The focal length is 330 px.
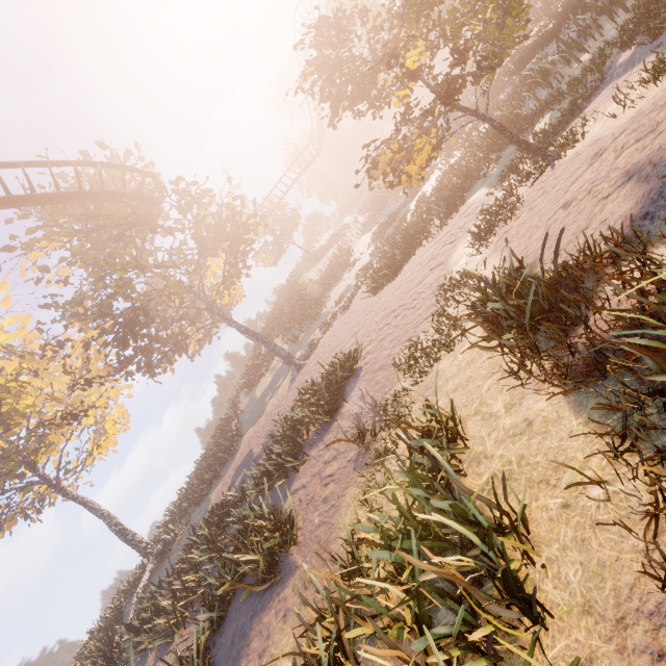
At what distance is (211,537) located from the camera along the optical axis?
542 inches

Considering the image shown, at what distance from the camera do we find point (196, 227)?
2052 centimetres

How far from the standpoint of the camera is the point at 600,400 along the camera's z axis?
365 centimetres

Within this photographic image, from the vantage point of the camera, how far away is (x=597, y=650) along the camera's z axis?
8.04 feet

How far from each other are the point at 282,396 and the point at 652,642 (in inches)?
812

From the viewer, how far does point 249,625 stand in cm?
728

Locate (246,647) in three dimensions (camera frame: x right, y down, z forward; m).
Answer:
(-1.79, 6.47, 6.84)

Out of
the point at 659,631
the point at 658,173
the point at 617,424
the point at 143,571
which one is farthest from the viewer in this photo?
the point at 143,571

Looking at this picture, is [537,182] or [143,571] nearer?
[537,182]

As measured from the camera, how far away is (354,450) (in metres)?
8.79

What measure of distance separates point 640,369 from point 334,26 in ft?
31.4

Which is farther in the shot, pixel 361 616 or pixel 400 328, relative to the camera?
pixel 400 328

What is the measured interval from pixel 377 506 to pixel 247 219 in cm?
2268

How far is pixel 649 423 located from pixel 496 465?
6.18ft

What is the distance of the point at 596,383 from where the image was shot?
3.61 m

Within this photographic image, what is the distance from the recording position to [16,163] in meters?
14.5

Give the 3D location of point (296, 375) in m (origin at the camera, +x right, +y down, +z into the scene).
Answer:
(-2.46, 2.81, 22.19)

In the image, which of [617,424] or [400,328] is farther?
[400,328]

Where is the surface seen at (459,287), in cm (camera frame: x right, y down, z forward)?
(380, -136, 1002)

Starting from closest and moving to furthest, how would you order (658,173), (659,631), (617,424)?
(659,631) < (617,424) < (658,173)

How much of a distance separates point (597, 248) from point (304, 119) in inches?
3024

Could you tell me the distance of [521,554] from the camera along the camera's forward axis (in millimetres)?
3350

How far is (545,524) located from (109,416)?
31566 millimetres
